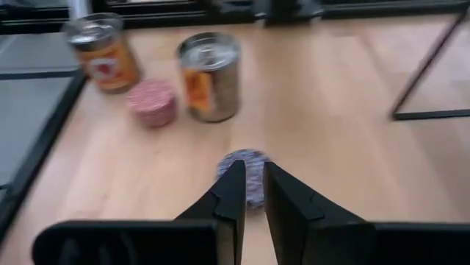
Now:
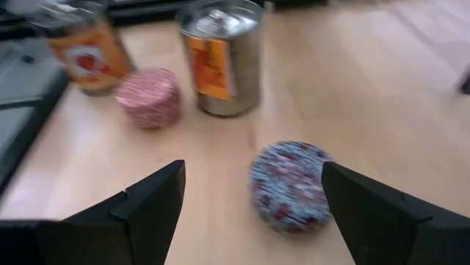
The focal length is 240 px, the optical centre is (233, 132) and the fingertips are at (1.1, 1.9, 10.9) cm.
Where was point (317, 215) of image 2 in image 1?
[255, 201]
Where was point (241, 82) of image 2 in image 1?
[220, 100]
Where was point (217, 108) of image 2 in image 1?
[203, 115]
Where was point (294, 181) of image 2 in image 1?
[245, 178]
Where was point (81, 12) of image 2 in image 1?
[103, 29]
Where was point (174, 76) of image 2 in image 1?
[172, 88]
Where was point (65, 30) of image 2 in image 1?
[90, 47]
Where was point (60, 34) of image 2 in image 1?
[86, 50]
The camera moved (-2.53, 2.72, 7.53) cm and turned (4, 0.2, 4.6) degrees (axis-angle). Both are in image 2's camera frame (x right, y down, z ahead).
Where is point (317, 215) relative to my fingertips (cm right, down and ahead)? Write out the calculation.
Same point in image 1: (255, 201)
Lens distortion: small
With the camera's turn undone = (255, 201) rotated by (-4, -0.2, -4.6) degrees = (261, 217)
Parallax in x = 261 - 317 = -56 px
Pixels from centre = 261 - 233 = 28 px
Depth = (focal length * move right - pixels from centre * move ahead) / parallax = (240 * (-2.53) - 28 * 7.53) / (-56) = (-607.2 - 210.84) / (-56) = -818.04 / (-56) = 14.6 cm
Right of the camera = (x - centre x) * depth / focal length = (317 - 233) * 14.6 / 240 = 5.1 cm
Down from the camera = (y - centre y) * depth / focal length = (215 - 132) * 14.6 / 240 = 5.0 cm
Offset = (right, down, depth) - fingertips = (5.1, 5.0, 14.6) - (1.1, 1.9, 10.9) = (4.0, 3.1, 3.7) cm
Between the fingers? no
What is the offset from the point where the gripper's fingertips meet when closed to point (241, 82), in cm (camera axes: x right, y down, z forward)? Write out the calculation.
Same point in image 1: (220, 100)
Lens distortion: small
With the camera's turn undone = (220, 100) rotated by (-4, -0.2, -4.6) degrees = (217, 118)
Parallax in y = 118 - 82 = 36 px
Pixels from centre = 118 - 132 = -14 px
Depth = (focal length * move down - pixels from centre * move ahead) / parallax = (240 * 2.72 - (-14) * 7.53) / 36 = (652.8 - (-105.42)) / 36 = 758.22 / 36 = 21.1 cm
Right of the camera = (x - centre x) * depth / focal length = (241 - 233) * 21.1 / 240 = 0.7 cm
Down from the camera = (y - centre y) * depth / focal length = (82 - 132) * 21.1 / 240 = -4.4 cm
Offset = (right, down, depth) - fingertips = (0.7, -4.4, 21.1) - (1.1, 1.9, 10.9) = (-0.4, -6.3, 10.2) cm
Between the fingers? no
